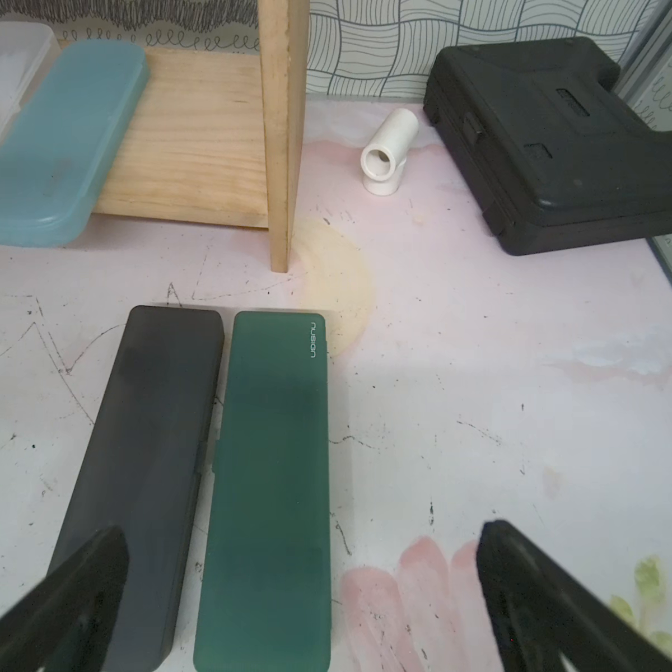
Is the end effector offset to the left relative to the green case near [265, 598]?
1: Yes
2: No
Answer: 2
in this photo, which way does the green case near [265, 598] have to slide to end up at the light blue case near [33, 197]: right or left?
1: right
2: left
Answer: 2
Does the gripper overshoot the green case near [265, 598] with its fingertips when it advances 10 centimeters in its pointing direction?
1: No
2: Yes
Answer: 2
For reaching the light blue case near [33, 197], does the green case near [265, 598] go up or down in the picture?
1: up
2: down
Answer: 1
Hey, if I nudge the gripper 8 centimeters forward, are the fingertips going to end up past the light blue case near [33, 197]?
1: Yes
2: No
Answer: 2
